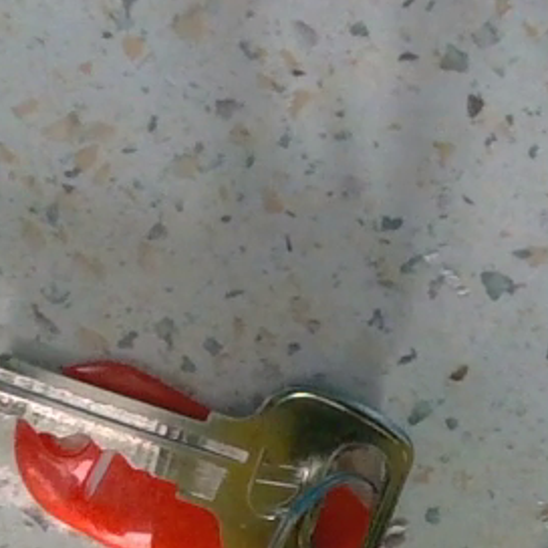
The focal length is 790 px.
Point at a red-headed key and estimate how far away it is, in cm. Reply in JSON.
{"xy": [277, 498], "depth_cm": 9.6}
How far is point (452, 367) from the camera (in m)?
0.097
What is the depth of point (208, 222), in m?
0.094
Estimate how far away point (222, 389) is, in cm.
9.8
